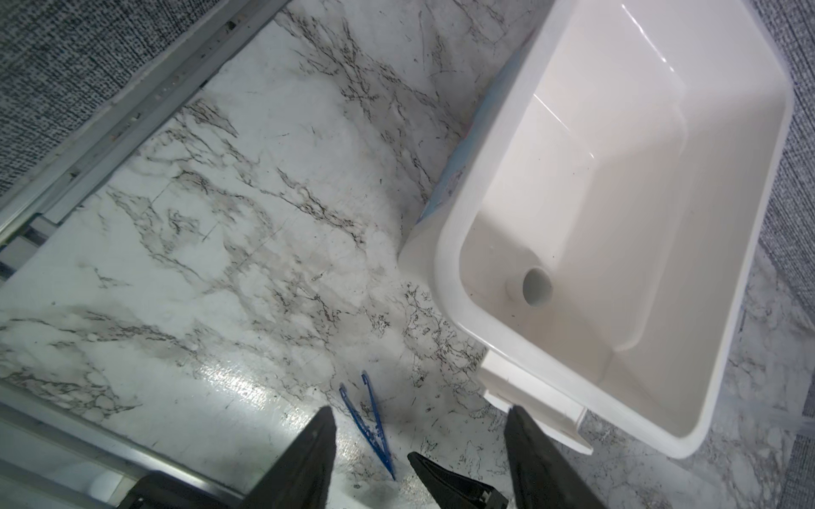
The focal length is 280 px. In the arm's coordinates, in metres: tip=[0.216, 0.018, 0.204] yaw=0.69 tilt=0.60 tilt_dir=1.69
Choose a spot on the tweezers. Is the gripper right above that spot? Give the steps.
Tweezers: pixel (380, 449)
Going straight down, the gripper lands at: (344, 322)
Offset right in the image ≈ 0.035 m
Offset up in the image ≈ -0.122 m
Image right, in the arm's axes = (cos(yaw), sin(yaw)) = (cos(0.69), sin(0.69)) = (0.771, 0.637)
Image up, in the arm's axes = (-sin(yaw), cos(yaw)) = (-0.637, 0.771)
Move = offset right * image right + offset up * image up = 0.035 * (0.771, 0.637) + (-0.122) * (-0.637, 0.771) = (0.105, -0.072) m
New position = tip + move = (0.216, 0.018) + (0.105, -0.072) = (0.321, -0.054) m
Distance to move = sqrt(0.105^2 + (-0.072)^2) = 0.127 m
Lined up (within 0.02 m)? 0.127 >= 0.02, so no
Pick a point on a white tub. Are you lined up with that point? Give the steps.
White tub: pixel (607, 181)
Going straight down, the gripper lands at: (344, 322)
Offset right in the image ≈ 0.325 m
Offset up in the image ≈ 0.155 m
Image right, in the arm's axes = (cos(yaw), sin(yaw)) = (cos(0.69), sin(0.69)) = (0.771, 0.637)
Image up, in the arm's axes = (-sin(yaw), cos(yaw)) = (-0.637, 0.771)
Move = offset right * image right + offset up * image up = 0.325 * (0.771, 0.637) + 0.155 * (-0.637, 0.771) = (0.152, 0.327) m
New position = tip + move = (0.216, 0.018) + (0.152, 0.327) = (0.368, 0.345) m
Distance to move = sqrt(0.152^2 + 0.327^2) = 0.361 m
Lined up (within 0.02 m)? 0.361 >= 0.02, so no
